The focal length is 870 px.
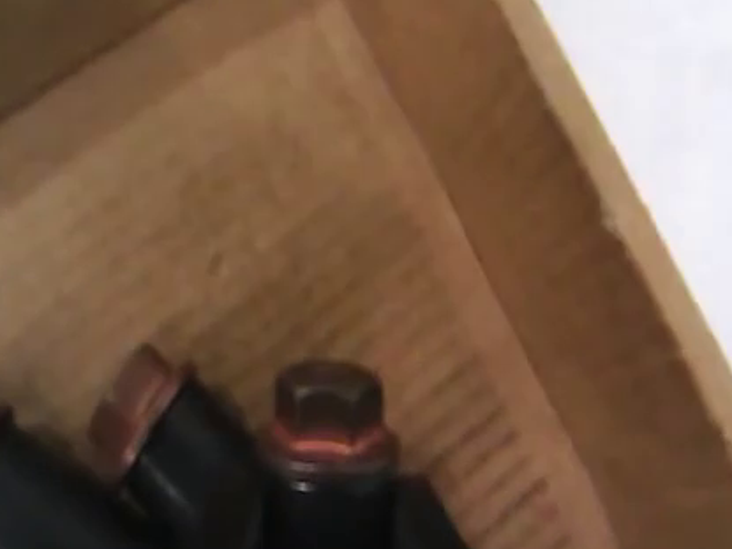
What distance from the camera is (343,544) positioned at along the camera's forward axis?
0.333 feet

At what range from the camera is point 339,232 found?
7.76 inches

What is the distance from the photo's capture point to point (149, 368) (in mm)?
167

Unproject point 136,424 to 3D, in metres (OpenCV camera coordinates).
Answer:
(-0.043, 0.028, 0.162)

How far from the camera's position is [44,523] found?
0.154 metres

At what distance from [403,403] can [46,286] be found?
0.082 metres

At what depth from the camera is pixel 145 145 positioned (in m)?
0.195

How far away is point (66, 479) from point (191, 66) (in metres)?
0.096

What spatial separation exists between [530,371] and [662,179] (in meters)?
0.058

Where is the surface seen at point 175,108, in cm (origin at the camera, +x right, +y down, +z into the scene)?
(-4.3, -3.8, 19.7)

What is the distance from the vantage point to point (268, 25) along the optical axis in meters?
0.204

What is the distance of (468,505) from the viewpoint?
0.622ft

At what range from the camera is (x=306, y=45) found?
204 millimetres

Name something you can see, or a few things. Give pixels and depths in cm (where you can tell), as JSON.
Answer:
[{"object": "cardboard box", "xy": [547, 251]}, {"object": "bolts", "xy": [328, 406], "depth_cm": 10.3}]

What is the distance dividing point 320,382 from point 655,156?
140 mm
